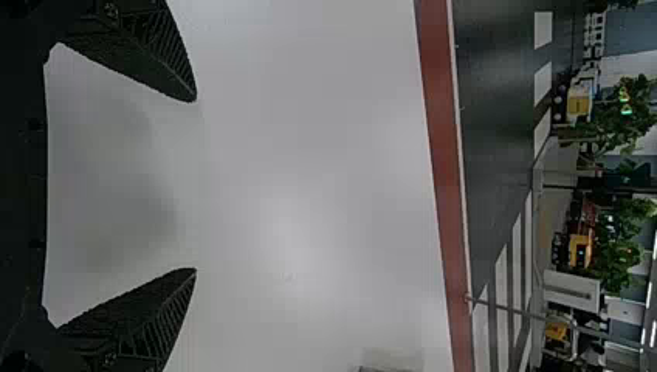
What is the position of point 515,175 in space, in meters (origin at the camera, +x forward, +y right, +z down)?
(4.593, 2.567, -0.120)

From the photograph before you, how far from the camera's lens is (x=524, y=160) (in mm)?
5026

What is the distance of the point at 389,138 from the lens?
0.384 metres

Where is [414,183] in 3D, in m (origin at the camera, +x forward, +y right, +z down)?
(0.441, 0.113, -0.001)

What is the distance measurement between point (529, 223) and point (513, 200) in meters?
1.197

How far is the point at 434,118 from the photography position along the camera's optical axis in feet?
8.190

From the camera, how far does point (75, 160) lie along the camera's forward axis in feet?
0.525

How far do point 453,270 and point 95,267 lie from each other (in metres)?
3.175

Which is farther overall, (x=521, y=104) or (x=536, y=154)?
(x=536, y=154)

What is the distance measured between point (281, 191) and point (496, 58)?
4.104m

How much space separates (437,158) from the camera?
259.6 cm

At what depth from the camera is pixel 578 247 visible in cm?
767.1

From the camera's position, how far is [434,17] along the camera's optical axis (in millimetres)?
2399

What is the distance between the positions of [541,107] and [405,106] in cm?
678.2

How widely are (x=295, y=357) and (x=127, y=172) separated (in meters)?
0.203

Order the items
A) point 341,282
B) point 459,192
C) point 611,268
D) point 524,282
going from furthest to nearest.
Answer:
point 611,268 → point 524,282 → point 459,192 → point 341,282

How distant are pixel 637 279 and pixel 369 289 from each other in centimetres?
1278.3

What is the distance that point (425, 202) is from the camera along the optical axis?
1.541ft

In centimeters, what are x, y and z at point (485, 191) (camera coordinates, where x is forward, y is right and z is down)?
(356.0, 167.2, 7.2)

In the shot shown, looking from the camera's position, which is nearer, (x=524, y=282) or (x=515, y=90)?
(x=515, y=90)

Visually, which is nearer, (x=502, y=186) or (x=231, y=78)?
(x=231, y=78)

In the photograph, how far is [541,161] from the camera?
19.231ft

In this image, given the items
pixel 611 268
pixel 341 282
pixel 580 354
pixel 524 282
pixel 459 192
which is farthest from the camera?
pixel 611 268
